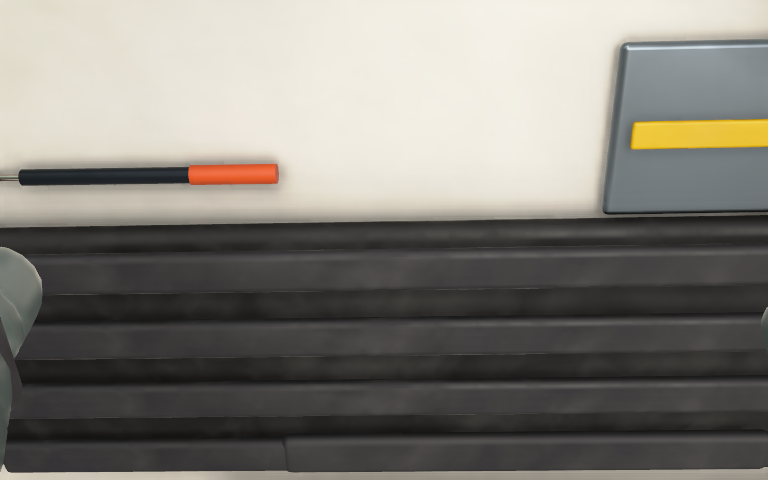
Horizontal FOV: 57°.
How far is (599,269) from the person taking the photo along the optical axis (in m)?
0.405

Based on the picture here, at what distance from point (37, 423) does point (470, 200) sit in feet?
1.063

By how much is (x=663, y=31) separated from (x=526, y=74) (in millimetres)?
75

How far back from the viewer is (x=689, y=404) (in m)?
0.445

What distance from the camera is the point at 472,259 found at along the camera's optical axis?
40.3cm

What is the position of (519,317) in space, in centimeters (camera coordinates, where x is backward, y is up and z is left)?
(-42.4, -4.6, -8.1)

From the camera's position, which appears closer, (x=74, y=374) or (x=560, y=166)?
(x=560, y=166)

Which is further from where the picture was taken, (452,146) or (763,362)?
(763,362)

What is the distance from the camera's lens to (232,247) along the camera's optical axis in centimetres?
41.6

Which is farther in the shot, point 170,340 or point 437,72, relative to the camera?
point 170,340

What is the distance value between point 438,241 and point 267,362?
13.7cm

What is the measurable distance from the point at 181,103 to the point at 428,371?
221 millimetres

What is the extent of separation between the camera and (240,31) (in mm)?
382

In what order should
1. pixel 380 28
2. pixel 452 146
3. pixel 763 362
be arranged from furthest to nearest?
1. pixel 763 362
2. pixel 452 146
3. pixel 380 28

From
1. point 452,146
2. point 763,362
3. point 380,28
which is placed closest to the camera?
point 380,28

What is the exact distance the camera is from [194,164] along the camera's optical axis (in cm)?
41.5

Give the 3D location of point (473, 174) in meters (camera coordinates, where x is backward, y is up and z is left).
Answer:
(-0.415, 0.038, -0.052)

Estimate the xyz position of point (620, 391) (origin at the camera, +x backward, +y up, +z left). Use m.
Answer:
(-0.441, -0.094, -0.147)

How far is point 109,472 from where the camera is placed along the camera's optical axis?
1.703 feet

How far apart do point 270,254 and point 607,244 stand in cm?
19.5

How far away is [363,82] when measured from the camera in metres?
0.393

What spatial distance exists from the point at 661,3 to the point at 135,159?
30.5 centimetres

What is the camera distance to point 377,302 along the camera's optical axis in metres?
0.430
